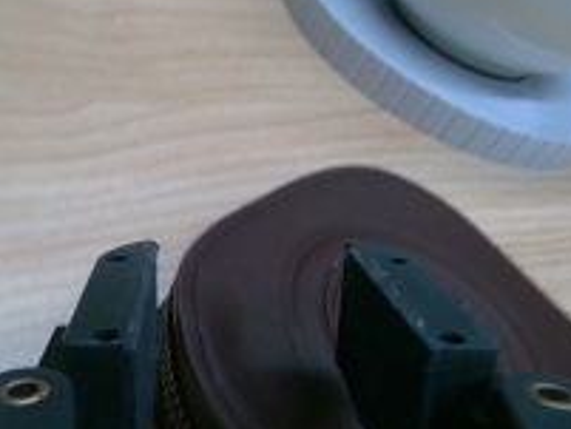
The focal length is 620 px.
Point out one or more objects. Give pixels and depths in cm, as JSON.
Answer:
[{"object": "brown pouch", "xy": [262, 333], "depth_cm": 11.4}]

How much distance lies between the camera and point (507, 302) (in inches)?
6.15

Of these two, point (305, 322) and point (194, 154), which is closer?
point (305, 322)

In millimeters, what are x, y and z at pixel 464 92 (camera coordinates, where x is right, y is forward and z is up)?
(68, 258, 47)

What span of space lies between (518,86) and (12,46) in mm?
208

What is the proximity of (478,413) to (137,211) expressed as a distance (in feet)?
0.360

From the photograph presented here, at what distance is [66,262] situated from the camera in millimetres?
142

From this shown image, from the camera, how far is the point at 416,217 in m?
0.163

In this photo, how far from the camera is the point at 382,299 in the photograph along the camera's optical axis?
0.285 ft

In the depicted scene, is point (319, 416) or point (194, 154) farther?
point (194, 154)

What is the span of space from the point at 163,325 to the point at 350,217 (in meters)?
0.056

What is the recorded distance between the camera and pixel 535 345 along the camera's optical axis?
146 millimetres

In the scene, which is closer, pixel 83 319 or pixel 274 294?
pixel 83 319

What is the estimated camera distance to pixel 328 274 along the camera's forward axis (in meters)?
0.133

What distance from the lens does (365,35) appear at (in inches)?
10.01

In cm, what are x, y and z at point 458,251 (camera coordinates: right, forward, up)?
(4.2, 16.1, -1.0)

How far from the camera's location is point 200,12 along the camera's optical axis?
24.4cm

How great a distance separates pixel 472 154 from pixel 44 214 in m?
0.174
